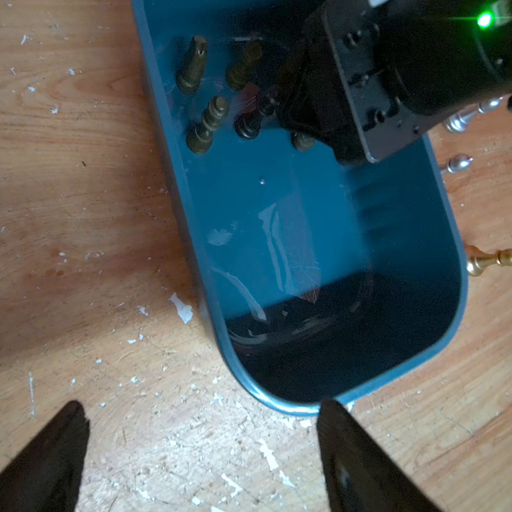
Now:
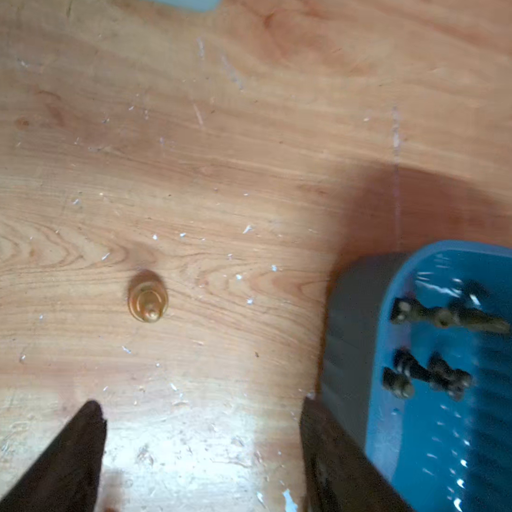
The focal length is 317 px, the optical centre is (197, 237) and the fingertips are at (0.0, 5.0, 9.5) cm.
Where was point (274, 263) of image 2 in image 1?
[70, 67]
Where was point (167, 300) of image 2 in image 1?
out of view
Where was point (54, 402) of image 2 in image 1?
out of view
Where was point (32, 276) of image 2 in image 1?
out of view
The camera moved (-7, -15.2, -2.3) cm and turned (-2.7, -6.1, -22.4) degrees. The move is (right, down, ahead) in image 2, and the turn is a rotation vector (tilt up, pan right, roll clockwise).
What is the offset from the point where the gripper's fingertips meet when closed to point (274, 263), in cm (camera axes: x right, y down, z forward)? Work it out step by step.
Same point in image 1: (70, 67)
Lens distortion: small
Without the rotation = (70, 67) rotated by (2.7, 6.1, 22.4) degrees = (180, 22)
Parallax in y = 22 - 263 = -241 px
Pixels from centre = 22 - 237 = -215 px
Depth = (focal length × move down - pixels from centre × move ahead) / parallax = (317 × (-15.2) - (-215) × (-2.3)) / (-241) = (-4818.4 - 494.5) / (-241) = -5312.9 / (-241) = 22.0 cm
Right of the camera = (x - centre x) × depth / focal length = (274 - 197) × 22.0 / 317 = 5.3 cm
Down from the camera = (y - centre y) × depth / focal length = (263 - 237) × 22.0 / 317 = 1.8 cm
Offset = (right, down, depth) - fingertips = (5.3, 1.8, 22.0) - (0.0, 5.0, 9.5) = (5.3, -3.2, 12.5) cm
Would closing now pinch that exact spot? no
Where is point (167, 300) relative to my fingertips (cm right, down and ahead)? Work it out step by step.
Same point in image 1: out of view, so can't triangulate
Depth ≈ 20.5 cm
Right of the camera ≈ -2.0 cm
Down from the camera ≈ 3.8 cm
Offset = (right, down, depth) - fingertips = (-2.0, 3.8, 20.5) - (0.0, 5.0, 9.5) = (-2.0, -1.2, 11.0) cm
Would closing now pinch that exact spot? no
